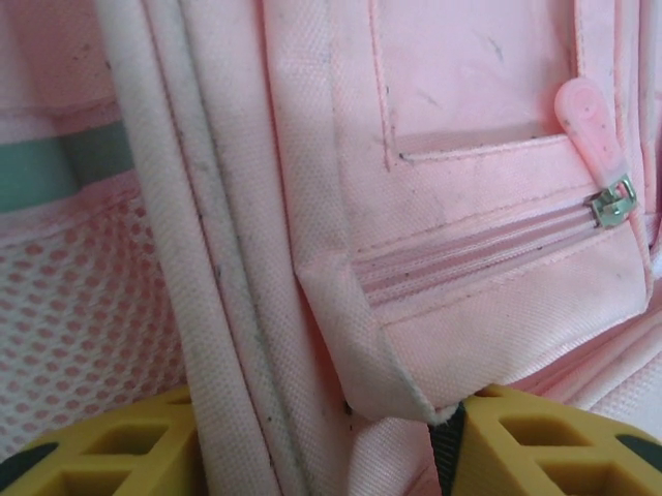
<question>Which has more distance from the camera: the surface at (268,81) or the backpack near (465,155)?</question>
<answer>The farther one is the backpack near (465,155).</answer>
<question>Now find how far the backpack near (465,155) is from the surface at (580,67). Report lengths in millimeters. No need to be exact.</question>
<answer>Around 56 millimeters.</answer>
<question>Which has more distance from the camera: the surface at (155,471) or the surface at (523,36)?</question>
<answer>I'd go with the surface at (523,36).</answer>
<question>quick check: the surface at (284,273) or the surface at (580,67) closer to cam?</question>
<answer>The surface at (284,273) sits closer.</answer>
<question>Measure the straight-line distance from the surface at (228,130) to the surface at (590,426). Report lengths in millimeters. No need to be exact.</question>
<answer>My estimate is 74 millimeters.</answer>
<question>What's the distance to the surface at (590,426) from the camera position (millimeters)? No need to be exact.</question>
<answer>65 millimeters or so.</answer>
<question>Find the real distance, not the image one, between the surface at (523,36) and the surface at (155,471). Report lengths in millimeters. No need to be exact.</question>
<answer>My estimate is 126 millimeters.</answer>
